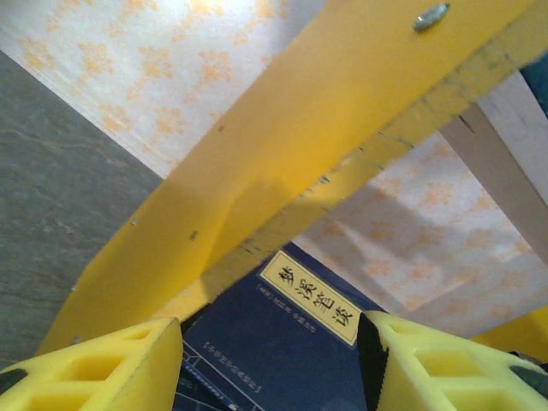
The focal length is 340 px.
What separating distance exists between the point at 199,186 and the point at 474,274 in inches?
27.47

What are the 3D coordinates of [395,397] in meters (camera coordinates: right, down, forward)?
(0.025, 0.038, 0.067)

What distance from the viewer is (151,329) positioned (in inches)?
3.21

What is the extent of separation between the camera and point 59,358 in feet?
0.22

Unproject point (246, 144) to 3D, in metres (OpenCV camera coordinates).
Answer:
(-0.013, -0.035, 0.190)

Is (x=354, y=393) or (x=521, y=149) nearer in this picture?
(x=521, y=149)

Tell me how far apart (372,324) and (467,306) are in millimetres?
817

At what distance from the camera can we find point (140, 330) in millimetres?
81

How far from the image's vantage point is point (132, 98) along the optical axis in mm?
555

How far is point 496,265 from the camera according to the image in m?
0.69

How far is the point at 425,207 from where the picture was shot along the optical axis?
62.7cm

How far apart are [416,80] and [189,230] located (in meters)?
0.13

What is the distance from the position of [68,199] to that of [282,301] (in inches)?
13.62

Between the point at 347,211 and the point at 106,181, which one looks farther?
the point at 347,211

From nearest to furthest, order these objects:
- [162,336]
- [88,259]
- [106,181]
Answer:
[162,336], [88,259], [106,181]

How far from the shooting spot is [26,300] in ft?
1.12

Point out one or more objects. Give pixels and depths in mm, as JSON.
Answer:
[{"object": "navy cover", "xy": [282, 351], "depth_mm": 248}, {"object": "yellow side panel", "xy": [257, 171], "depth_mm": 152}]

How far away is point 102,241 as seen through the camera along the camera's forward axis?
0.45 meters
